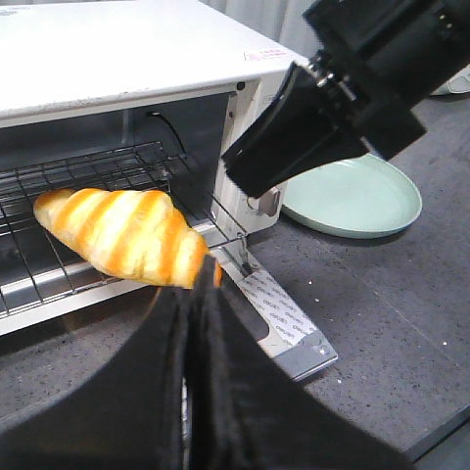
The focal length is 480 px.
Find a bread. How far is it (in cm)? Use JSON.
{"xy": [132, 235], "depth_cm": 34.6}
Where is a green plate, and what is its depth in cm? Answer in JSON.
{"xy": [356, 198], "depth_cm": 60.9}
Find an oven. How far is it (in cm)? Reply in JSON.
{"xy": [13, 103], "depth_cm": 29.3}
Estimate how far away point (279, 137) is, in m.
0.25
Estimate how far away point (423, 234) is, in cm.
57.1
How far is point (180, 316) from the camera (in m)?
0.11
